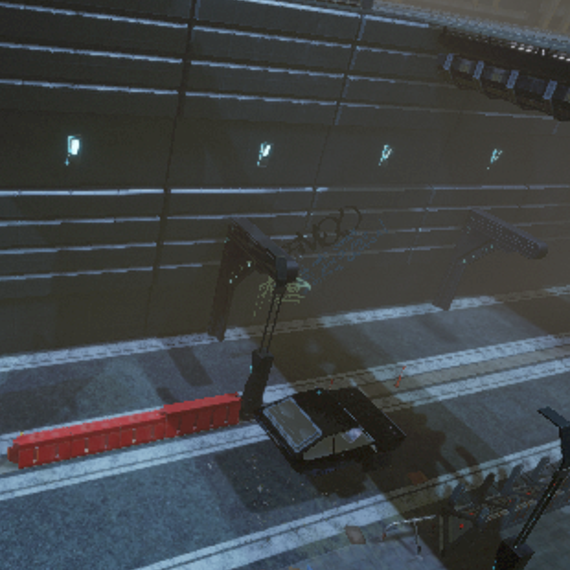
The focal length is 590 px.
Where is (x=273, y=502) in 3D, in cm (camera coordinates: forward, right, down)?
(1644, -45, 591)

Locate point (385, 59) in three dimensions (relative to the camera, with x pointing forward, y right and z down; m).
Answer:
(20.69, 3.28, -7.75)

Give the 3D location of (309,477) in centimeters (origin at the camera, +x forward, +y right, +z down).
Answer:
(1764, 58, 554)

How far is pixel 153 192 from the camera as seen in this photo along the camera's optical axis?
1840 centimetres

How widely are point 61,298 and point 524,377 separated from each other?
18.5 metres

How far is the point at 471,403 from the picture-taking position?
2307 centimetres

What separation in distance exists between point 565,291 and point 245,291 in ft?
66.4

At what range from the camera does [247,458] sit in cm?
1757

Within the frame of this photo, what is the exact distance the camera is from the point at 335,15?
61.4 ft

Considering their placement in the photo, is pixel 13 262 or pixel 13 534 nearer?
pixel 13 534

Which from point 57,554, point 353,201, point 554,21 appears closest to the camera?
point 57,554

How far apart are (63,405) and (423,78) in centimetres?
1689

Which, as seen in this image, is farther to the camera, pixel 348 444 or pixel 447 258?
pixel 447 258

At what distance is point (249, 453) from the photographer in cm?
1780

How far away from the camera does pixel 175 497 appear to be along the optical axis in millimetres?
15644

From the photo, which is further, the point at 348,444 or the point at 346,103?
the point at 346,103

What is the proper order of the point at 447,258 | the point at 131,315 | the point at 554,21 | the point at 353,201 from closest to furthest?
the point at 131,315 < the point at 353,201 < the point at 447,258 < the point at 554,21

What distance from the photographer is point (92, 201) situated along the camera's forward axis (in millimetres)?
17357

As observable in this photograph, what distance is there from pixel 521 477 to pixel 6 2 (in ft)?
62.9

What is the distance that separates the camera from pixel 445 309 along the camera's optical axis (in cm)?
2927

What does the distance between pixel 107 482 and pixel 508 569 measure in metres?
9.66

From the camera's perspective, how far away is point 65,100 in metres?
15.4

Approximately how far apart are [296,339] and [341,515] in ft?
27.6
